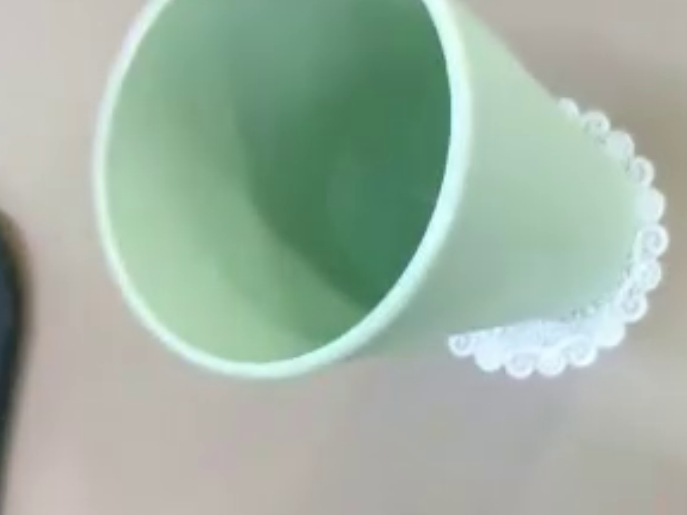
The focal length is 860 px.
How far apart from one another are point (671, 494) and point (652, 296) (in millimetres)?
67

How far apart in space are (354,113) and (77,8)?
0.865 feet

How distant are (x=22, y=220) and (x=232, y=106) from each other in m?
0.285

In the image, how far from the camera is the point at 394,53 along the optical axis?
225 millimetres

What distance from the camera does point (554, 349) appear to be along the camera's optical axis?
0.941 feet

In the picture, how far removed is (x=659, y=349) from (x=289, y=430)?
153mm

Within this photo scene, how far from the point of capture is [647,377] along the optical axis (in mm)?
270

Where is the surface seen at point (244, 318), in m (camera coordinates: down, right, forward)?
(0.013, -0.022, 0.190)

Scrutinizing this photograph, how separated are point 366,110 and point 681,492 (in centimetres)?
15.8

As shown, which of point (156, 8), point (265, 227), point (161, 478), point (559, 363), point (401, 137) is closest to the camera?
point (156, 8)

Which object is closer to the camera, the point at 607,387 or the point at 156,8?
the point at 156,8

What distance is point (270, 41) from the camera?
200 millimetres

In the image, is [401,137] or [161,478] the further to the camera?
[161,478]

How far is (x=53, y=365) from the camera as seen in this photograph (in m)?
0.430

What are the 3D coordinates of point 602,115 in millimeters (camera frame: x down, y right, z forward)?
(-49, 86, 282)

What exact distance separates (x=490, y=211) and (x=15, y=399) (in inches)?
14.69

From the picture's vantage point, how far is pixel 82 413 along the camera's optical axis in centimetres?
41.6

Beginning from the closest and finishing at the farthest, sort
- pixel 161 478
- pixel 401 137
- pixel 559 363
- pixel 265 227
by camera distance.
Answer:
pixel 265 227 < pixel 401 137 < pixel 559 363 < pixel 161 478

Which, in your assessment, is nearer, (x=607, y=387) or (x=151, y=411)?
(x=607, y=387)

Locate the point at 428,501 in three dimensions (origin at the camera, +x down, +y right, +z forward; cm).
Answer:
(9.0, 3.0, 31.1)

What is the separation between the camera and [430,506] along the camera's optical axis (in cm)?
31.0

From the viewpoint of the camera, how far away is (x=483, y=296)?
0.170 metres

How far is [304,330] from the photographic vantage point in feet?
0.657
